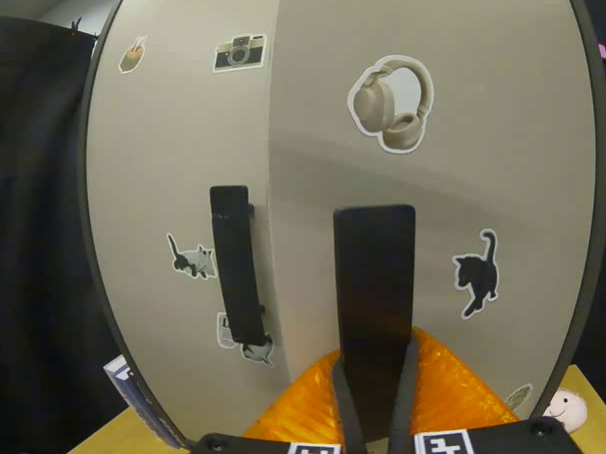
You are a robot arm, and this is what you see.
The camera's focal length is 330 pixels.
Input: How far do you reckon pixel (488, 255) is from pixel (389, 345)?
A) 6.2 inches
B) 3.1 inches
Output: B
Input: How far do you reckon pixel (533, 92) is from pixel (455, 170)?
A) 1.7 inches
B) 3.0 inches
Output: B
Input: How far do you reckon pixel (436, 249) is from pixel (429, 185)?
A) 0.7 inches
B) 1.5 inches
Output: B
Input: Is distance camera to pixel (389, 345) smaller than 3 inches?
A) Yes
B) No
Output: B
